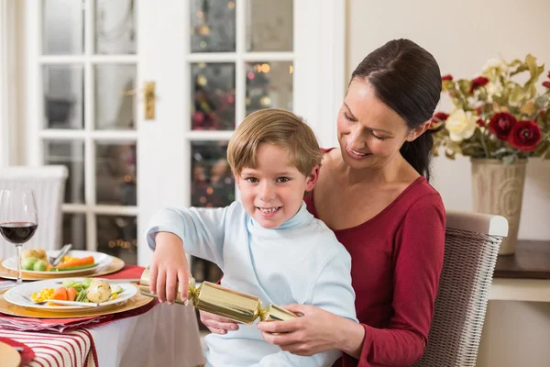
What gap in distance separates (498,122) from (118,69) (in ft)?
6.41

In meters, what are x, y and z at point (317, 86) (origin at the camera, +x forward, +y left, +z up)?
(2.96, -0.19, 0.44)

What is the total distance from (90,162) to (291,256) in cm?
240

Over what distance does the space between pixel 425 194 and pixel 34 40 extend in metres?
2.68

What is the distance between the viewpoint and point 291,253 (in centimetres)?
122

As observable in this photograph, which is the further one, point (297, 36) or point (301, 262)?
point (297, 36)

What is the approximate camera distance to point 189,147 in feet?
10.7

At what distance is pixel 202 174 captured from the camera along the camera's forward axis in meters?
3.29

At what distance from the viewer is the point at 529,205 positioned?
105 inches

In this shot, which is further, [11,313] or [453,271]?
[453,271]

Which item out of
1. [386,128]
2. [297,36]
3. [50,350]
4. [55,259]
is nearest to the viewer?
[50,350]

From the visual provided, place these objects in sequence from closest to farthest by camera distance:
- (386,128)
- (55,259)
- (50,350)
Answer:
(50,350), (386,128), (55,259)

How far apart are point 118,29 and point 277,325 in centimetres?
261

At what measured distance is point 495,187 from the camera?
2326mm

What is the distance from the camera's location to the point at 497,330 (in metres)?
2.66

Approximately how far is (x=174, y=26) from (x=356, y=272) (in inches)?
85.5

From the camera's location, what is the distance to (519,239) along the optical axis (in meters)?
2.70

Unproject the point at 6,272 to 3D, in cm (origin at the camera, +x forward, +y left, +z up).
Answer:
(158, 64, -21)

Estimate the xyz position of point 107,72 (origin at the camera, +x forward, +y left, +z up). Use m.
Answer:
(3.36, 0.86, 0.57)

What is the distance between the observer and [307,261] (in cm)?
120

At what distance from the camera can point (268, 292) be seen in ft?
4.03

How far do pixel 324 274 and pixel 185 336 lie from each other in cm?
57

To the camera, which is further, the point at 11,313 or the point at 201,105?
the point at 201,105
